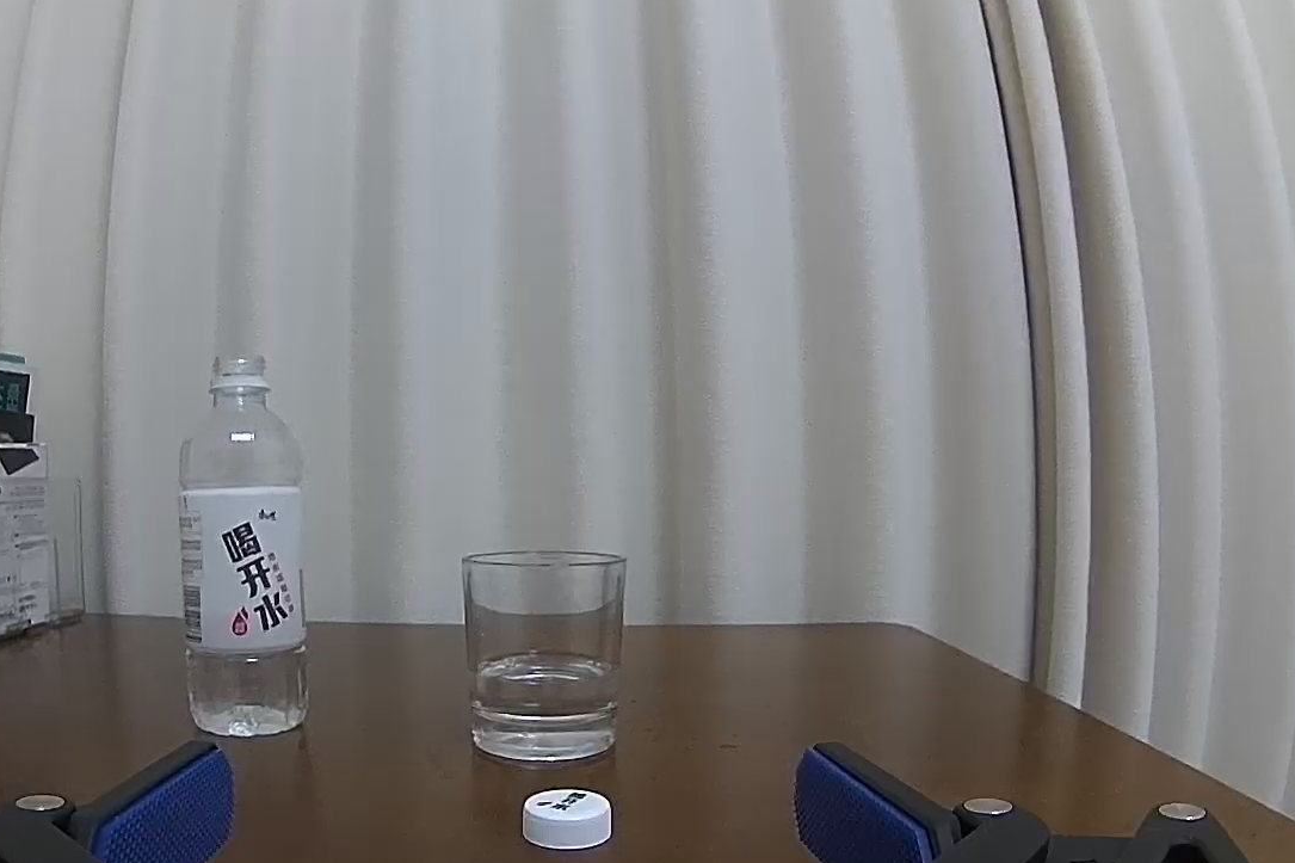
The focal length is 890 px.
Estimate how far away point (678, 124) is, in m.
0.732
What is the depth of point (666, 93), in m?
0.738
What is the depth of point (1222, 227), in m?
0.638
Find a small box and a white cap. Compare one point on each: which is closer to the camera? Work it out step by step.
Small box: pixel (0, 566), depth ≈ 60.2 cm
White cap: pixel (557, 819), depth ≈ 27.3 cm
Comparison: 27.3 < 60.2
Closer to the camera: white cap
